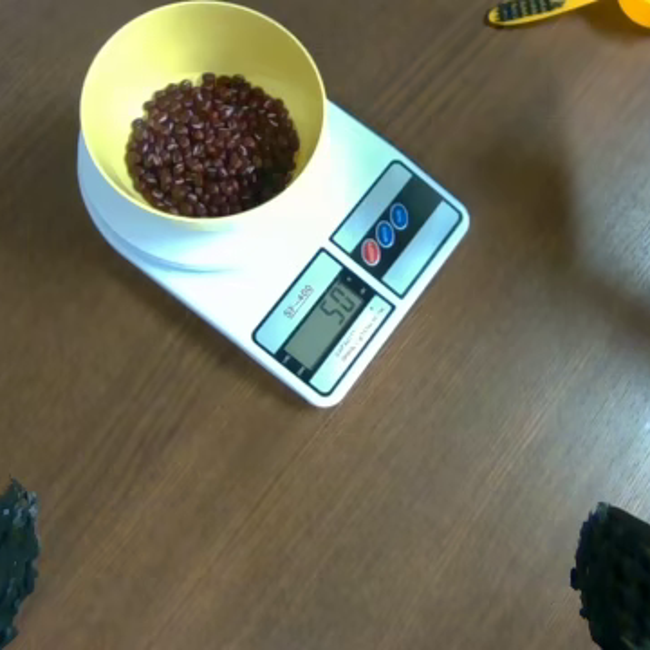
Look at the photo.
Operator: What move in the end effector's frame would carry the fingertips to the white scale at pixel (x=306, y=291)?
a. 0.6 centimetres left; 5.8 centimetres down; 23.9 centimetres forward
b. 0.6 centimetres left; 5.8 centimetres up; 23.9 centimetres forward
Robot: a
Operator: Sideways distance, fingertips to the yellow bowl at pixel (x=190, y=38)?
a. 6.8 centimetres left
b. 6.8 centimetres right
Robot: a
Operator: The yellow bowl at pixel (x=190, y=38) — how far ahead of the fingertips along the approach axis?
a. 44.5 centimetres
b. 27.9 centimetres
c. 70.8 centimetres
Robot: b
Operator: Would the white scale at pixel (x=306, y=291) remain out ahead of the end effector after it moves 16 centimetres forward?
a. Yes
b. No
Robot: a
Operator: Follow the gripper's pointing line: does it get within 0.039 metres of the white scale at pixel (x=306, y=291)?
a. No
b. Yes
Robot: a
